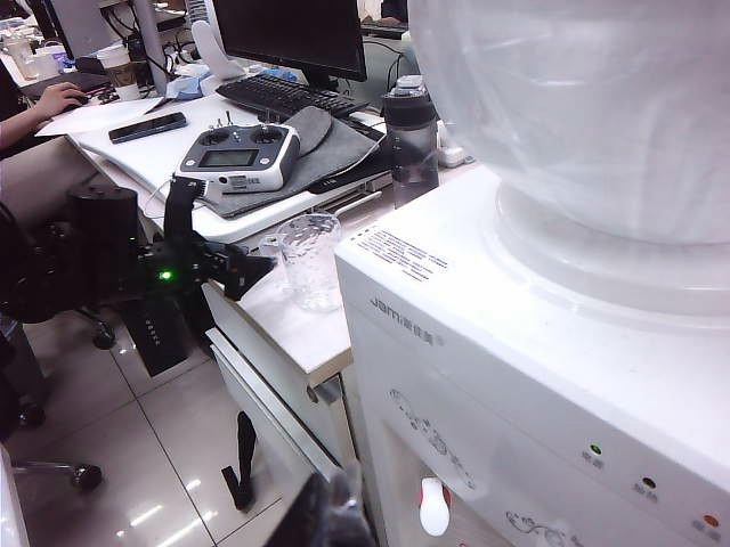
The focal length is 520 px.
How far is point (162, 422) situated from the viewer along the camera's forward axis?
61.56 inches

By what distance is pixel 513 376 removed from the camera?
0.836 ft

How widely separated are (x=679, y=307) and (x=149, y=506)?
1.420 m

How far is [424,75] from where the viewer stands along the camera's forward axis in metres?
0.290

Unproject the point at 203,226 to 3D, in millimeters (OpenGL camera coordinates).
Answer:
(-238, 65, -737)

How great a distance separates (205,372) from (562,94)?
1691mm

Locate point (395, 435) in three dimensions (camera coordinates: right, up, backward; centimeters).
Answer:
(1.9, -13.2, -41.8)

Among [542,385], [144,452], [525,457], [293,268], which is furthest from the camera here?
[144,452]

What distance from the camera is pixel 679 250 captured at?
26.4 cm

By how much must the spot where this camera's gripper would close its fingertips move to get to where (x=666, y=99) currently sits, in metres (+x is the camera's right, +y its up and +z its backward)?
(0.112, 0.098, -0.087)

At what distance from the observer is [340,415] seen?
2.016 feet

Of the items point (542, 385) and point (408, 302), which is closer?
point (542, 385)

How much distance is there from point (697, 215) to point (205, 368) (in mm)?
1697

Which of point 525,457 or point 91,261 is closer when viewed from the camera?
point 525,457

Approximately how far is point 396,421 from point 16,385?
1657 millimetres

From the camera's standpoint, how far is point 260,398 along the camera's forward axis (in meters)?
0.804

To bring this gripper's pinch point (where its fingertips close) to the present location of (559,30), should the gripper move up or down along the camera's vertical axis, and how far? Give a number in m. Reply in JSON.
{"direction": "up", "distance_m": 0.124}

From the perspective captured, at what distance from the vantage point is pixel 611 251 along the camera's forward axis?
274 millimetres

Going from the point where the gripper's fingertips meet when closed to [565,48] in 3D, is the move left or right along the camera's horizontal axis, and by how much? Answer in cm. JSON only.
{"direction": "right", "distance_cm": 7.9}

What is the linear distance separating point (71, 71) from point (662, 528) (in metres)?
2.441

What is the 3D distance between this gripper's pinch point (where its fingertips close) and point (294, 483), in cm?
87.0

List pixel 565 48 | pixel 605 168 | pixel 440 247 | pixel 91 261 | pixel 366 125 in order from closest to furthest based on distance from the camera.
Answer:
1. pixel 565 48
2. pixel 605 168
3. pixel 440 247
4. pixel 91 261
5. pixel 366 125

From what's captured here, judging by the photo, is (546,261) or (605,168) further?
(546,261)

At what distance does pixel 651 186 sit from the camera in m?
0.211

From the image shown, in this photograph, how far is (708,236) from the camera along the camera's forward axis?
0.233 m

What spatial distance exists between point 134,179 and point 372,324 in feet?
2.824

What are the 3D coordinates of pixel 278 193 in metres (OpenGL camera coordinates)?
(-0.138, 0.118, -0.773)
